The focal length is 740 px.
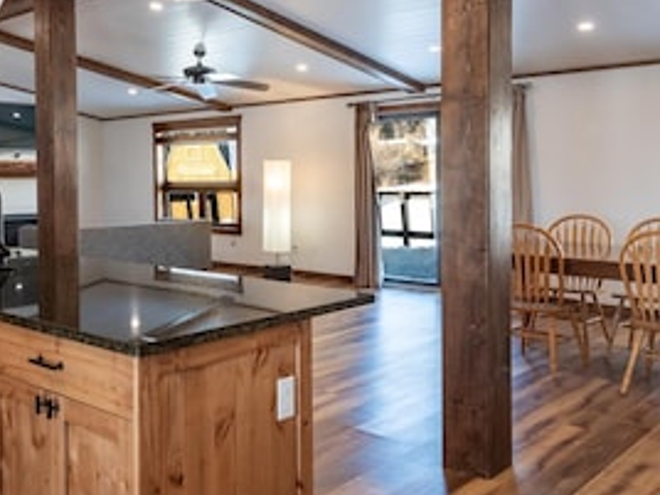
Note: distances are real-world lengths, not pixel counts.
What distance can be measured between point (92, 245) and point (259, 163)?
11.4 feet

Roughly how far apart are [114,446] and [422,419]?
2473mm

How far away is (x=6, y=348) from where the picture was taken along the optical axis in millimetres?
2051

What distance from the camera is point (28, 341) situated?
1.98 m

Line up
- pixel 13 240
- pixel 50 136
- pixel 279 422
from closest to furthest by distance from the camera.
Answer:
1. pixel 279 422
2. pixel 50 136
3. pixel 13 240

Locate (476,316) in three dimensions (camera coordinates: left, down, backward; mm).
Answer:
(-571, 268, -3154)

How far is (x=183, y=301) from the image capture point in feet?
7.30

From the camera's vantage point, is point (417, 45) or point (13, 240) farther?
point (13, 240)

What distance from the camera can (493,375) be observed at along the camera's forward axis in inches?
126

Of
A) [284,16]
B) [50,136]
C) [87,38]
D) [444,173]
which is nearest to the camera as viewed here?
[444,173]

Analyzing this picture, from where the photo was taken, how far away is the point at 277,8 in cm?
622

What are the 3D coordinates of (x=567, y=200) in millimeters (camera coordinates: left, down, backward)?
(-2244, -480, -7583)

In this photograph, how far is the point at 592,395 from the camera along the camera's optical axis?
4.55 meters

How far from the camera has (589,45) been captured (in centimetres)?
663

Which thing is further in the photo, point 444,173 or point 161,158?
point 161,158

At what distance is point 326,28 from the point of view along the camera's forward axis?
6624 millimetres

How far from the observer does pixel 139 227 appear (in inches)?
296

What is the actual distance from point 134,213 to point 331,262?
372 centimetres

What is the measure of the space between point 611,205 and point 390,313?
2300mm

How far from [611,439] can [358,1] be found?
145 inches

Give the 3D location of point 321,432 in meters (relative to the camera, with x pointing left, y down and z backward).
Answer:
(0.06, 0.90, -3.79)

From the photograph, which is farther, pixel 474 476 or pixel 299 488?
pixel 474 476

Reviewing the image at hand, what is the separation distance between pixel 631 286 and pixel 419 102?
426cm
